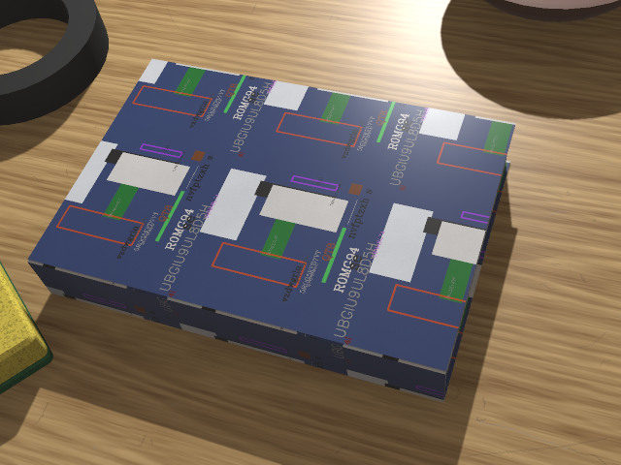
Say the depth of the surface at 195,121.
Options: 1.891 m | 4.016 m | 0.890 m | 0.419 m
-> 0.419 m
i need the depth for the book @ 286,222
Options: 0.376 m | 0.744 m
-> 0.376 m
How far would I have to move to get from the book @ 286,222 to the surface at 54,273 in a straight line?
Options: 0.112 m | 0.194 m
-> 0.112 m
Please tell me the depth of the surface at 206,185 as seen from the camera.
Options: 0.138 m | 0.081 m | 0.394 m | 0.233 m
-> 0.394 m
Say the depth of the surface at 406,385.
Options: 0.163 m | 0.349 m
-> 0.349 m
For this image, determine the depth of the surface at 54,273.
Options: 0.732 m | 0.382 m | 1.403 m
-> 0.382 m
the camera and the surface at 261,282 less than 0.1 m apart?
Options: Yes | No
-> No
Report the depth value at the surface at 158,338.
Options: 0.662 m | 0.130 m | 0.384 m | 0.223 m
-> 0.384 m
